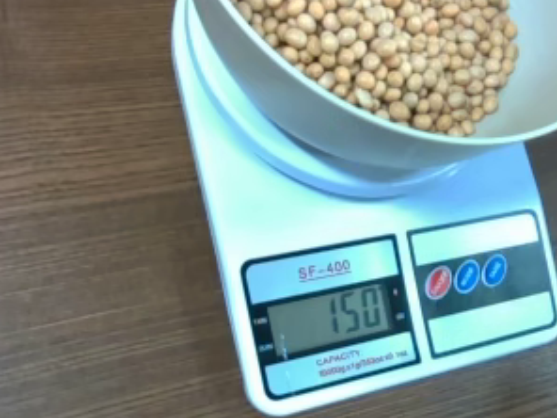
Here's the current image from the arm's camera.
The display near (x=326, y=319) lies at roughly twenty-five centimetres from the camera.
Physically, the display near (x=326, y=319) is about five centimetres in length.
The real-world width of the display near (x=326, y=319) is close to two centimetres.
